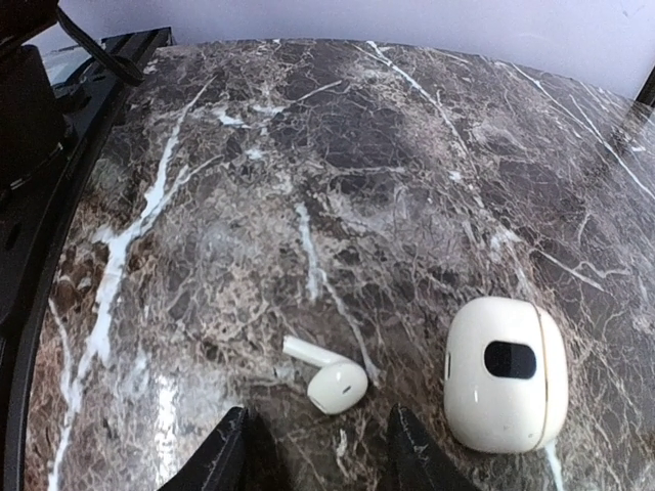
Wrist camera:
For lining up with the charging case at (506, 384), which lateral direction is correct for the gripper? Return JSON.
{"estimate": "right"}
Moving the charging case at (506, 384) toward the white stemmed plastic earbud: is that a move to the left or to the right in this view? Return JSON.
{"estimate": "left"}
